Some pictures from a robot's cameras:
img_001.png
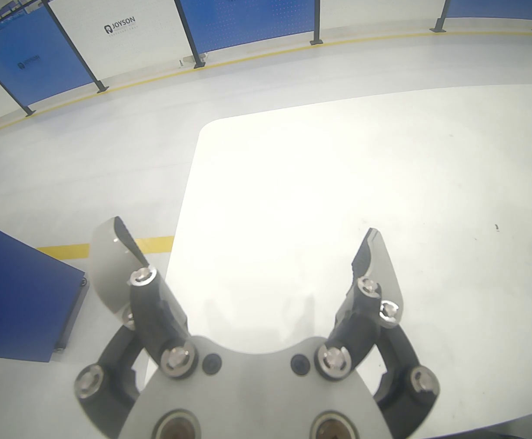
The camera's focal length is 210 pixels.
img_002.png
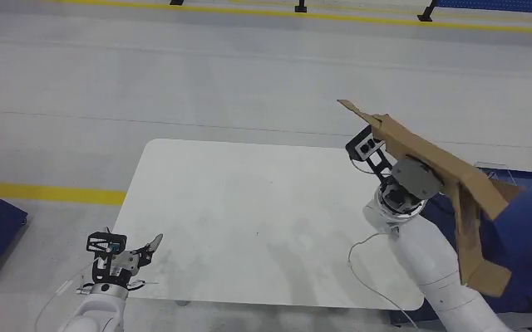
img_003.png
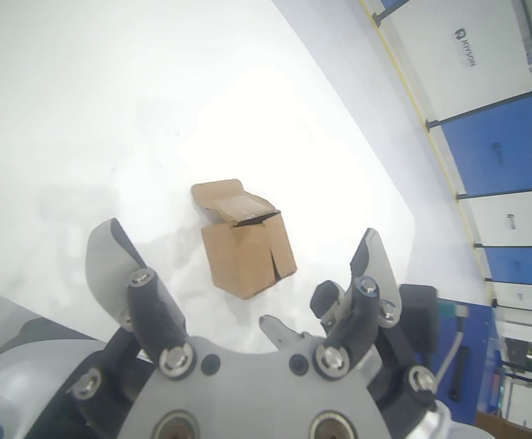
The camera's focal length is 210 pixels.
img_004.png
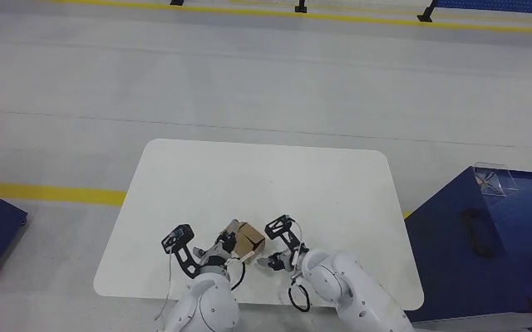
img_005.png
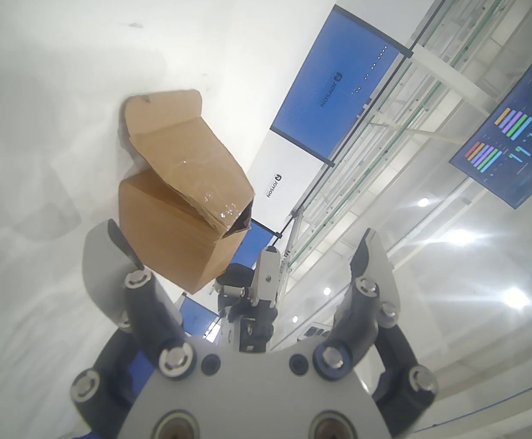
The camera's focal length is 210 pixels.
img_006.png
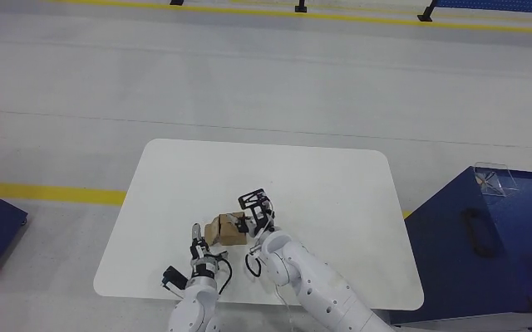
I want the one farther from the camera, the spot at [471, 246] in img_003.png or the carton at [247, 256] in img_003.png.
spot at [471, 246] in img_003.png
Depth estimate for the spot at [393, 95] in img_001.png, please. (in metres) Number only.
0.489
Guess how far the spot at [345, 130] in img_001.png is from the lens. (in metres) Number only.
0.443
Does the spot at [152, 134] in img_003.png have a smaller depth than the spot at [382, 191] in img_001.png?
yes
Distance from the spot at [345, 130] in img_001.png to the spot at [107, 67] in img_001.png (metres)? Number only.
3.487
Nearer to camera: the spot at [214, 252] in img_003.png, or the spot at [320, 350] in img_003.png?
spot at [320, 350] in img_003.png
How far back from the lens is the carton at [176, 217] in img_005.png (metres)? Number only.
0.142
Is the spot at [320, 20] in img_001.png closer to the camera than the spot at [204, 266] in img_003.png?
no
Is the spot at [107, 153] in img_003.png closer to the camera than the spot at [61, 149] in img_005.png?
no
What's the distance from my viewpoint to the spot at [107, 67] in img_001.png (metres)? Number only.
2.464
